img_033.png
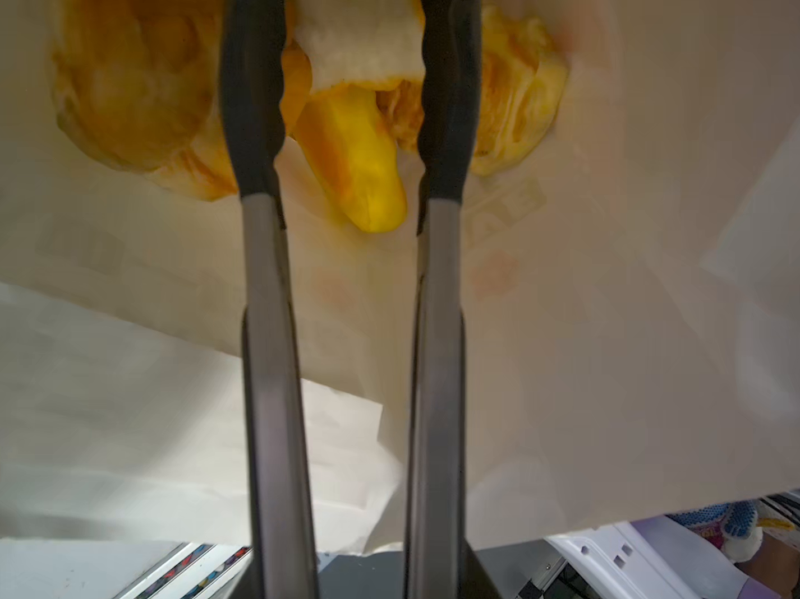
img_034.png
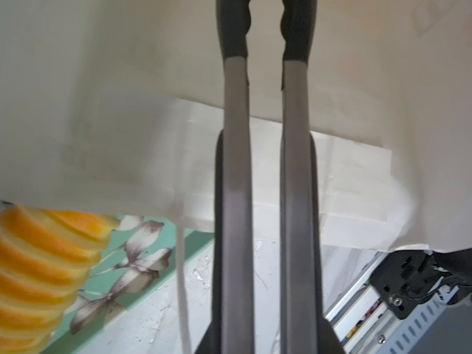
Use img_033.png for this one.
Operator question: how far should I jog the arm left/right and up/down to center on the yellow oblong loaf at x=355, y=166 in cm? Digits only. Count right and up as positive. [-0.2, 7.1]
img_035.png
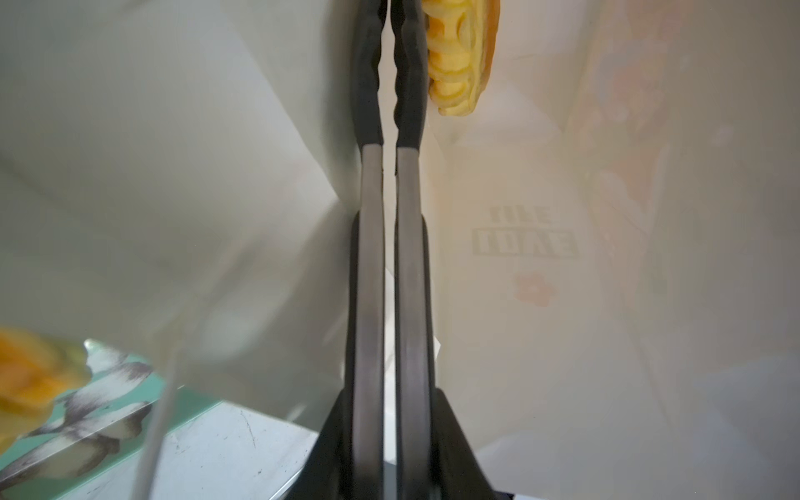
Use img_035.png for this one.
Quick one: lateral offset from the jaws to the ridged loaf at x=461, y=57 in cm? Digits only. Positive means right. 4.5
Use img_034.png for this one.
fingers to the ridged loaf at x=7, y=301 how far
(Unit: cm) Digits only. 18.0
